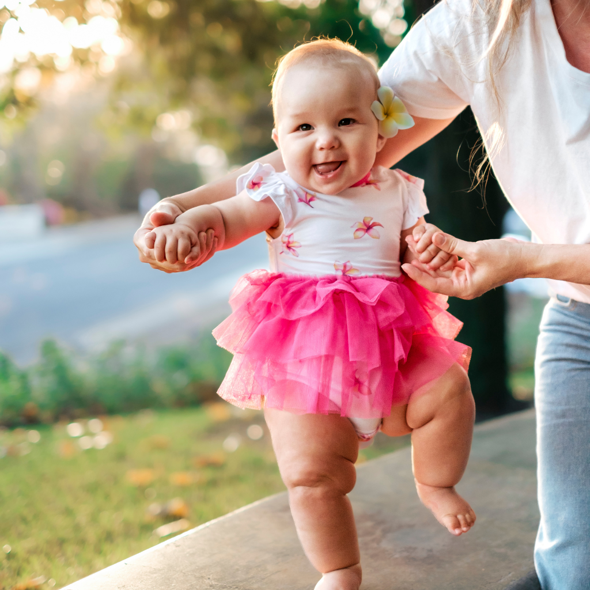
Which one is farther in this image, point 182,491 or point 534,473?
point 182,491

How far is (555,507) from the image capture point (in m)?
1.72

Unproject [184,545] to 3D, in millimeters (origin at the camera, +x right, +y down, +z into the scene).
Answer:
(-354, 806, 2012)

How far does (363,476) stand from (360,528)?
406mm

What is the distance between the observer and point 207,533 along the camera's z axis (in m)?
2.11

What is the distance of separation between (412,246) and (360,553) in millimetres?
1089

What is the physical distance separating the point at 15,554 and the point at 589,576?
6.74ft

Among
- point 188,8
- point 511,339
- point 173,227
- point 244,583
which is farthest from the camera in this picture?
point 511,339

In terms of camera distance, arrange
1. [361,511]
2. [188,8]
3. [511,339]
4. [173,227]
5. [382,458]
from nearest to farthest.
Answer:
1. [173,227]
2. [361,511]
3. [382,458]
4. [188,8]
5. [511,339]

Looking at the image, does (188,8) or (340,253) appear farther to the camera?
(188,8)

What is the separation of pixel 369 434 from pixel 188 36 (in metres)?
3.66

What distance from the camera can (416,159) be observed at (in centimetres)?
361

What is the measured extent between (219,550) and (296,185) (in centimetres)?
122

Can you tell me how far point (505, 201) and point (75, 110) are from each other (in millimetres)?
6310

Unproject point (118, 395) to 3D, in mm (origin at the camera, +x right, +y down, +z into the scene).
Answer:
(-1326, 757, 4719)

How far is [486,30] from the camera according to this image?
62.1 inches

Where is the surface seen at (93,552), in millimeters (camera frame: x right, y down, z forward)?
(-809, 1033, 2510)

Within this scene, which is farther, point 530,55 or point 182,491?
point 182,491

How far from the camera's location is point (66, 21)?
11.1 feet

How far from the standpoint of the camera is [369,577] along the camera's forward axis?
1.86 metres

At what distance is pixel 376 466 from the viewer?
266cm

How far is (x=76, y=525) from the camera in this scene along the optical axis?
276 centimetres

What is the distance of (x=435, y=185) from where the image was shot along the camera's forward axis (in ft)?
11.8
